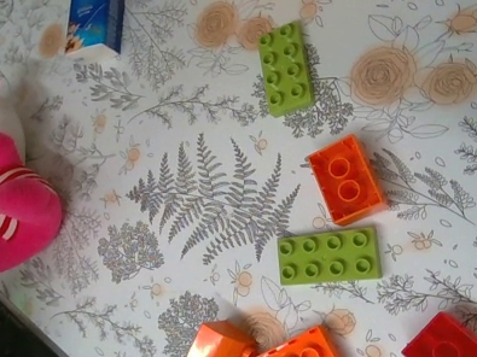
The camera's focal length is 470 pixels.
Viewed in portrait after an anticlockwise quarter-turn, does the green brick at pixel 341,255 lie toward the top or bottom? Top.
Which half of the photo could be discarded by mistake without losing the green brick at pixel 341,255, right or left? Left.
